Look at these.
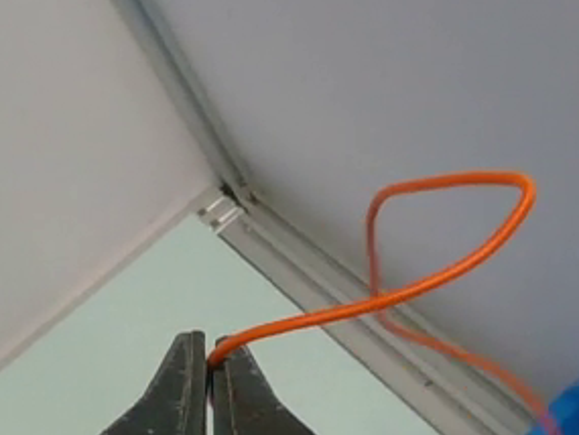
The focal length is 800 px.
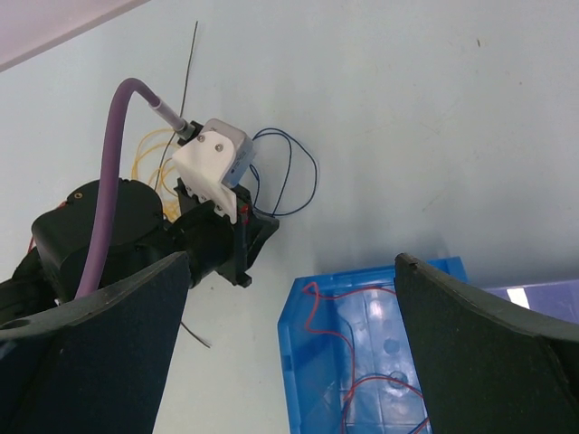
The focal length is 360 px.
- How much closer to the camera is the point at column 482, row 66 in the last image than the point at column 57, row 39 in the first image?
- 40.8 centimeters.
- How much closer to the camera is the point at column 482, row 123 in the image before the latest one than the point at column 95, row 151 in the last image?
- 8.5 centimeters.
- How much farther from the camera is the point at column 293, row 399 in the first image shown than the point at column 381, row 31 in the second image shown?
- 29.9 centimeters.
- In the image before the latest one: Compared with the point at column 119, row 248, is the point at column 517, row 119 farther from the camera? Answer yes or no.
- No.
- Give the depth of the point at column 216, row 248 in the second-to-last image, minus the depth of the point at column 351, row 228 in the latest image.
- 46.9 centimeters.
